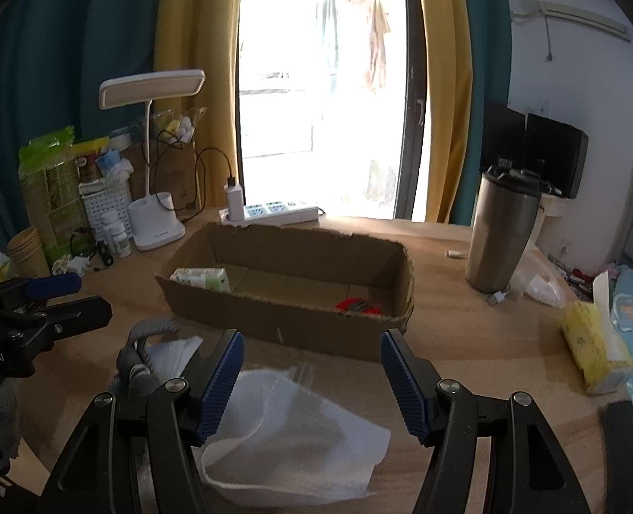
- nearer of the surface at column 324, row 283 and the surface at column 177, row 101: surface at column 324, row 283
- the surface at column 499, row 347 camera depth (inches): 9.2
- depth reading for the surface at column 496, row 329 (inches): 10.1
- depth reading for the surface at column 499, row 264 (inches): 11.3
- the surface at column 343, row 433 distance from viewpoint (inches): 5.8
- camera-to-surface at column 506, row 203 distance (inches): 9.8
